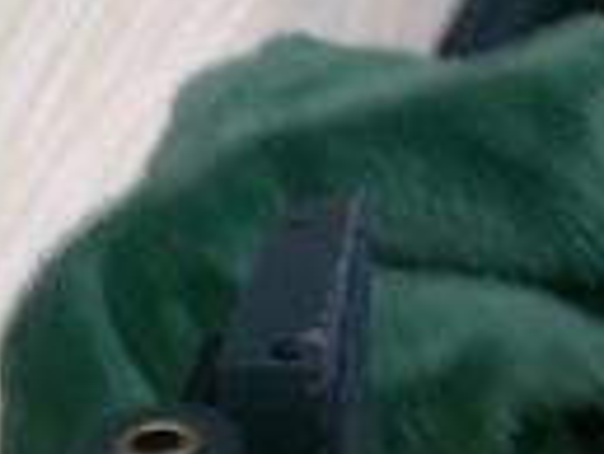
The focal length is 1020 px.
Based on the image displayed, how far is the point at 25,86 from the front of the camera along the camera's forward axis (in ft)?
0.968

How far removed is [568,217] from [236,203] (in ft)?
0.171

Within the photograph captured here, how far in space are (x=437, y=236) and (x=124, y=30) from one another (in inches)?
6.90

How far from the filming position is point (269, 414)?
0.075 meters

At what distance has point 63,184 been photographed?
10.58 inches

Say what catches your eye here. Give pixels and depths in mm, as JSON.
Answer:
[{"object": "plush", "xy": [484, 194], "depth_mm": 152}]

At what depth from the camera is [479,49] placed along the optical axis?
209 mm

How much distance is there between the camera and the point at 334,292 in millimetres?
85

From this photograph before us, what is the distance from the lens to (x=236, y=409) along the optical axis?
0.248 feet

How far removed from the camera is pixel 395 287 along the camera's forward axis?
0.501ft

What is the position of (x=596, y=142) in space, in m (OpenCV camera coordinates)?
(0.044, -0.012, 0.146)

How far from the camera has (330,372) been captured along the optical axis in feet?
0.252

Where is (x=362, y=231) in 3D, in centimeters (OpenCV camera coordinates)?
(0.7, 0.0, 10.7)
